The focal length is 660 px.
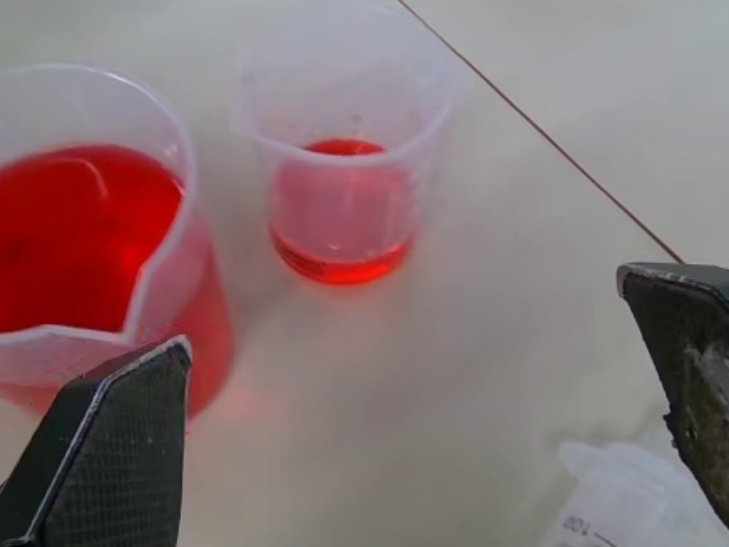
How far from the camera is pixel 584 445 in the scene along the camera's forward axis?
0.730 ft

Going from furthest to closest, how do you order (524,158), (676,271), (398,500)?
(524,158), (398,500), (676,271)

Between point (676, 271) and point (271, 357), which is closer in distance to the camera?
point (676, 271)

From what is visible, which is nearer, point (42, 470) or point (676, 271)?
point (42, 470)

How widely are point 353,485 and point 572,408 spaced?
0.085 m

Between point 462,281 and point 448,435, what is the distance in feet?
0.211

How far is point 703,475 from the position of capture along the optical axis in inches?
3.25

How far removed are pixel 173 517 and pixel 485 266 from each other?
20.5 cm

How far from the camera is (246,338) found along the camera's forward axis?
0.809ft

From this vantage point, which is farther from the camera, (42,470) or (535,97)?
(535,97)

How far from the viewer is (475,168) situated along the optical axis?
0.982 feet

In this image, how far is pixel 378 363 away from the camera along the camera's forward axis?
9.70 inches

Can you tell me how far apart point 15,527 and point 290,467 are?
0.172 meters

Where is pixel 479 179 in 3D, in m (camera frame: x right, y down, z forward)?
(0.051, -0.041, 0.296)

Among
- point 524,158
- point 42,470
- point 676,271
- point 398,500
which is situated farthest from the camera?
point 524,158

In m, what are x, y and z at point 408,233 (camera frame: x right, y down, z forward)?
(0.017, -0.016, 0.262)

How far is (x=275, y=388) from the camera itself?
0.237 m

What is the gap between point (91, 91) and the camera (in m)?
0.188

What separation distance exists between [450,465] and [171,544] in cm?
16.0

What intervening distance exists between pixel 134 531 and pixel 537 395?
194mm

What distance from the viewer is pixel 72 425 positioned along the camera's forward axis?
69mm

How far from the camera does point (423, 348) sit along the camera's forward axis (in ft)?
0.825

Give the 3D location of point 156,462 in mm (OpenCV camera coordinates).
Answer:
(-27, 24, 83)
